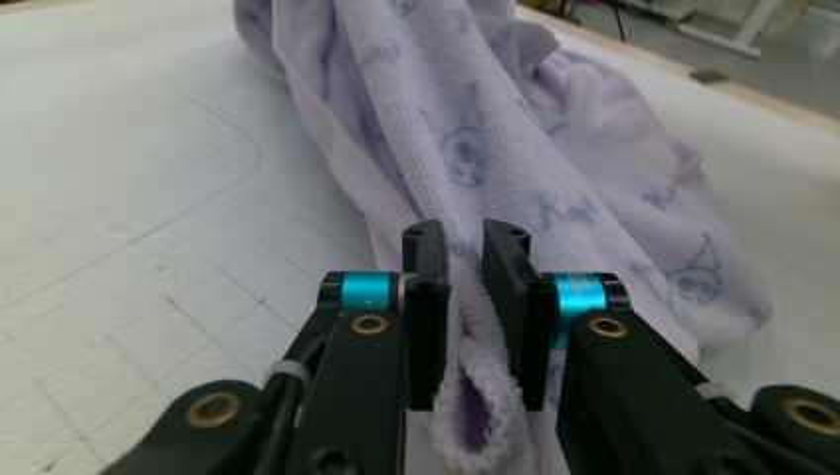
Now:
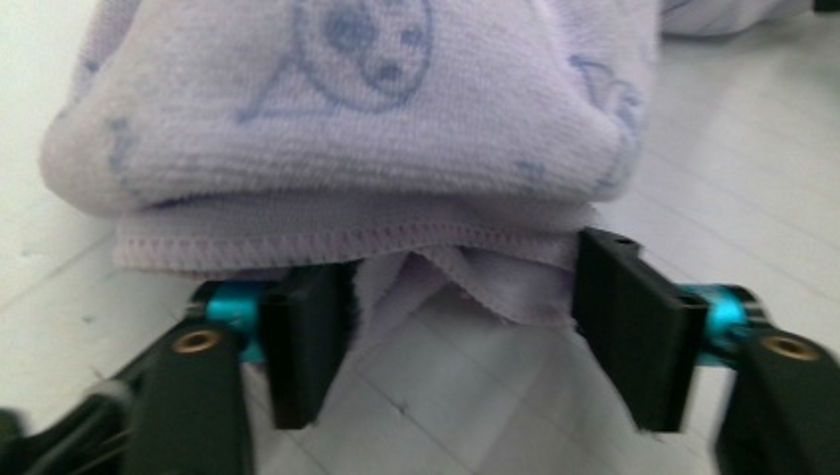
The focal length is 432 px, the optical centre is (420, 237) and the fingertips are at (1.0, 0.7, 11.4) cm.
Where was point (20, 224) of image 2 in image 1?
[105, 212]
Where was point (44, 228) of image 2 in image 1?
[123, 215]
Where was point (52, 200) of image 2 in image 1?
[127, 198]
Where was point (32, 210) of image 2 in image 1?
[113, 204]
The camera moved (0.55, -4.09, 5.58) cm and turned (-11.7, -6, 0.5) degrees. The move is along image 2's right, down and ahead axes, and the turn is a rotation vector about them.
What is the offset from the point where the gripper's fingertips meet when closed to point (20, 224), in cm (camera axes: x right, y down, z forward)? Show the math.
Same point in image 1: (105, 212)
Lens distortion: small
Without the rotation = (105, 212) rotated by (11.7, 6, -0.5) degrees = (161, 128)
Parallax in x = 161 - 20 = 141 px
Pixels from centre = 161 - 420 = -259 px
Depth = (focal length * move right - pixels from centre * move ahead) / parallax = (432 * 0.55 - (-259) * 5.58) / 141 = (237.6 - (-1445.22)) / 141 = 1682.82 / 141 = 11.9 cm
Right of the camera = (x - centre x) * depth / focal length = (20 - 420) * 11.9 / 432 = -11.0 cm
Down from the camera = (y - centre y) * depth / focal length = (224 - 237) * 11.9 / 432 = -0.4 cm
From the fingertips = (right, down, depth) - fingertips = (-11.0, -0.4, 11.9) - (1.0, 0.7, 11.4) = (-12.0, -1.1, 0.5) cm
Between the fingers? no
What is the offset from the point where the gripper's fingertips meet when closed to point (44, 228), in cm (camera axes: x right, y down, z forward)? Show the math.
Same point in image 1: (123, 215)
Lens distortion: small
Without the rotation = (123, 215) rotated by (11.7, 6, -0.5) degrees = (177, 131)
Parallax in x = 177 - 44 = 133 px
Pixels from centre = 177 - 420 = -243 px
Depth = (focal length * move right - pixels from centre * move ahead) / parallax = (432 * 0.55 - (-243) * 5.58) / 133 = (237.6 - (-1355.94)) / 133 = 1593.54 / 133 = 12.0 cm
Right of the camera: about -10.6 cm
Down from the camera: about -0.3 cm
From the fingertips = (right, down, depth) - fingertips = (-10.6, -0.3, 12.0) - (1.0, 0.7, 11.4) = (-11.6, -1.0, 0.6) cm
Between the fingers? no
